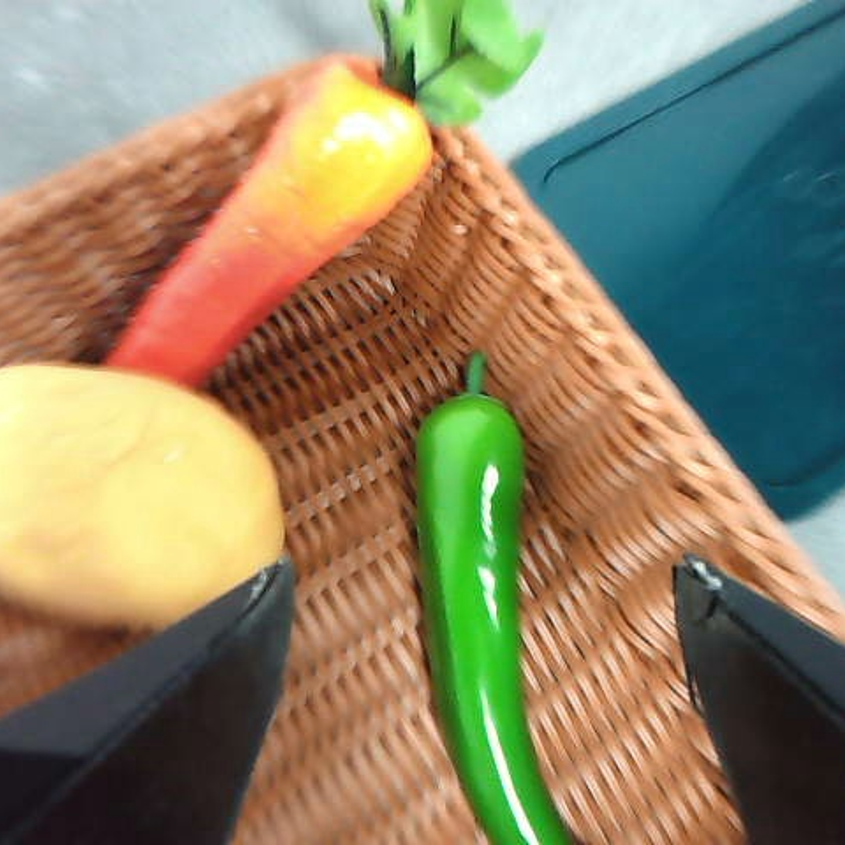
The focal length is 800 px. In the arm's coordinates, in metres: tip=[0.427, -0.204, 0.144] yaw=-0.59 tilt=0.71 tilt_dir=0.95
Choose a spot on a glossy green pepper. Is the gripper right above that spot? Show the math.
Glossy green pepper: pixel (470, 449)
Going straight down, the gripper lands at: (479, 639)
Error right in the image ≈ -0.002 m
Error up in the image ≈ 0.054 m
Image right, in the arm's axes = (cos(yaw), sin(yaw)) = (cos(-0.59), sin(-0.59)) = (0.831, -0.556)
Image up, in the arm's axes = (-sin(yaw), cos(yaw)) = (0.556, 0.831)
Move = error right * image right + error up * image up = -0.002 * (0.831, -0.556) + 0.054 * (0.556, 0.831) = (0.028, 0.046) m
New position = tip + move = (0.427, -0.204) + (0.028, 0.046) = (0.455, -0.158) m
Length of the move = sqrt(0.028^2 + 0.046^2) = 0.054 m
Lined up (within 0.02 m)? 0.054 >= 0.02, so no
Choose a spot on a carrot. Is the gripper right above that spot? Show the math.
Carrot: pixel (345, 150)
Going straight down, the gripper lands at: (479, 639)
Error right in the image ≈ -0.037 m
Error up in the image ≈ 0.129 m
Image right, in the arm's axes = (cos(yaw), sin(yaw)) = (cos(-0.59), sin(-0.59)) = (0.831, -0.556)
Image up, in the arm's axes = (-sin(yaw), cos(yaw)) = (0.556, 0.831)
Move = error right * image right + error up * image up = -0.037 * (0.831, -0.556) + 0.129 * (0.556, 0.831) = (0.041, 0.128) m
New position = tip + move = (0.427, -0.204) + (0.041, 0.128) = (0.468, -0.076) m
Length of the move = sqrt(0.041^2 + 0.128^2) = 0.134 m
Lined up (within 0.02 m)? 0.134 >= 0.02, so no
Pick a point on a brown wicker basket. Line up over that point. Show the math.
Brown wicker basket: pixel (41, 273)
Going straight down, the gripper lands at: (479, 639)
Error right in the image ≈ -0.130 m
Error up in the image ≈ 0.106 m
Image right, in the arm's axes = (cos(yaw), sin(yaw)) = (cos(-0.59), sin(-0.59)) = (0.831, -0.556)
Image up, in the arm's axes = (-sin(yaw), cos(yaw)) = (0.556, 0.831)
Move = error right * image right + error up * image up = -0.130 * (0.831, -0.556) + 0.106 * (0.556, 0.831) = (-0.049, 0.160) m
New position = tip + move = (0.427, -0.204) + (-0.049, 0.160) = (0.378, -0.044) m
Length of the move = sqrt((-0.049)^2 + 0.160^2) = 0.167 m
Lined up to begin with (within 0.02 m)? 0.167 >= 0.02, so no
